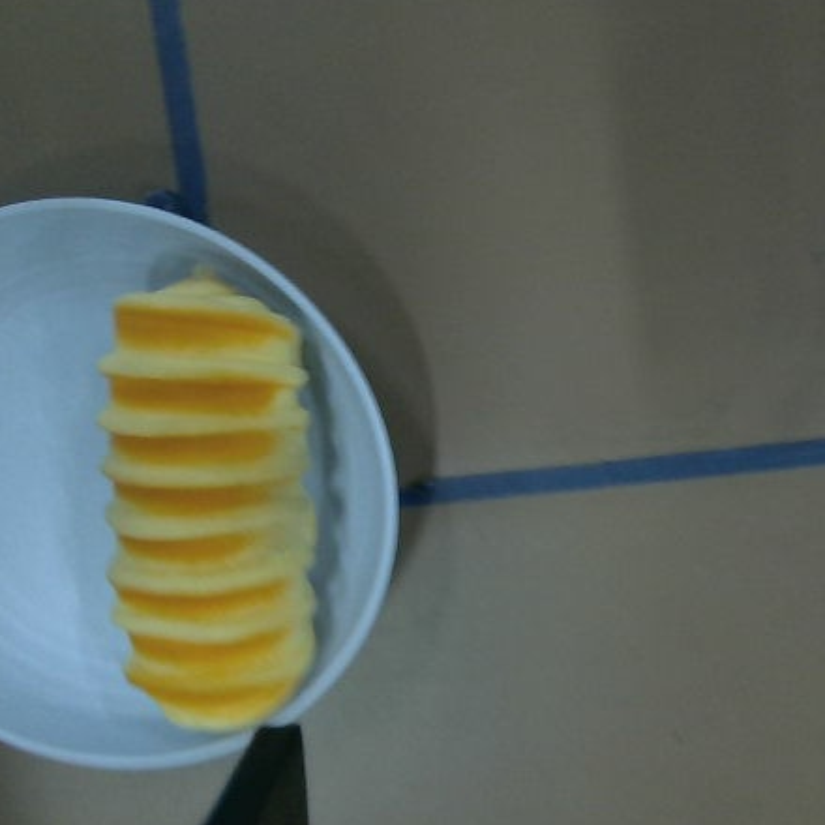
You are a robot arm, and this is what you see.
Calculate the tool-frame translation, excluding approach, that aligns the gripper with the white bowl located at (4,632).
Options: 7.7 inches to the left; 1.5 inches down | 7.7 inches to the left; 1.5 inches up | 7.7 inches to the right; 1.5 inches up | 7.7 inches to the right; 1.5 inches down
7.7 inches to the left; 1.5 inches down
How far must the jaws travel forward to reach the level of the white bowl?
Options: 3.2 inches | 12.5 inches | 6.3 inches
6.3 inches
